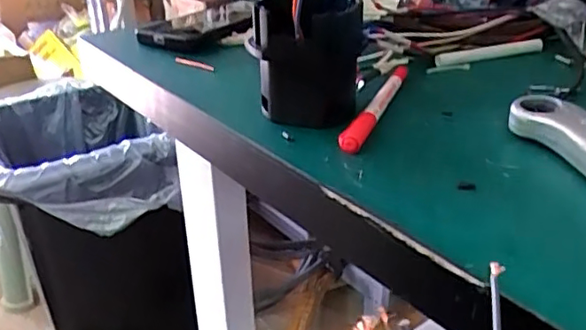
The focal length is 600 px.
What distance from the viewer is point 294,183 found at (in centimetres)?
34.2

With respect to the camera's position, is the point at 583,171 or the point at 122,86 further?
the point at 122,86

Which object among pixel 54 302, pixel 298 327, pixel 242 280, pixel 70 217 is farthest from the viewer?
pixel 298 327

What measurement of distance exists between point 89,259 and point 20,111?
385 mm

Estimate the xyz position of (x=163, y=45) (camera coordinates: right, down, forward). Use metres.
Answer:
(-0.114, -0.105, 0.527)

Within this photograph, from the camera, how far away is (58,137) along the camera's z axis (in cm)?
124.4

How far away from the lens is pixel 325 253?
1335mm

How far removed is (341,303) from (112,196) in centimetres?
74.4

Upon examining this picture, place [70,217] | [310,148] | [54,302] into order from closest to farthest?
1. [310,148]
2. [70,217]
3. [54,302]

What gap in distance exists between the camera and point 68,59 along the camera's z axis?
95.72 inches

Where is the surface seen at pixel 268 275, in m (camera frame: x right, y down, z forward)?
(-0.063, 0.281, 1.531)

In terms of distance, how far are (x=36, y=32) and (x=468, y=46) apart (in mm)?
2456

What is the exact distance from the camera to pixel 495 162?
0.337m

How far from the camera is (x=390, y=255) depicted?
293mm

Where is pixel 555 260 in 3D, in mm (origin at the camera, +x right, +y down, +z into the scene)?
(116, 42, 263)

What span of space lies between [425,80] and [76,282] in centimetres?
76.8

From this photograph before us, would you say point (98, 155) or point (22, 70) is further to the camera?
point (22, 70)

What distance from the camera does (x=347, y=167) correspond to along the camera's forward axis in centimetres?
33.7

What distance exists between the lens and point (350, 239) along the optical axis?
0.314 metres

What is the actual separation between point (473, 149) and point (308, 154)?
0.098 metres

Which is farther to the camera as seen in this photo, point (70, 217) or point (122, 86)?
point (70, 217)

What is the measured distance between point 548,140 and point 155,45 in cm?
34.0

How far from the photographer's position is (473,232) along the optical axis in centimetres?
27.4
